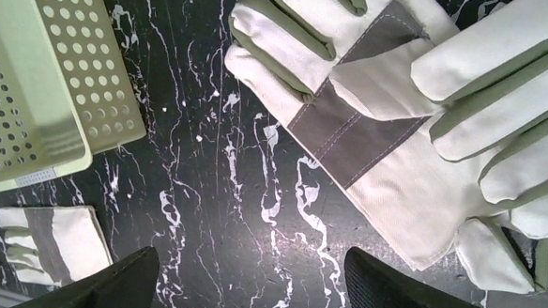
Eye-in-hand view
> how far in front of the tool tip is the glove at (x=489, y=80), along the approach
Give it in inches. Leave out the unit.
4.5
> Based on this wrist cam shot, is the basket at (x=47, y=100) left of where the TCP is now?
yes
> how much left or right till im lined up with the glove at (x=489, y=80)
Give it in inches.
5.4 right
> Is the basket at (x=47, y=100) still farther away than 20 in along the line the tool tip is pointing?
no
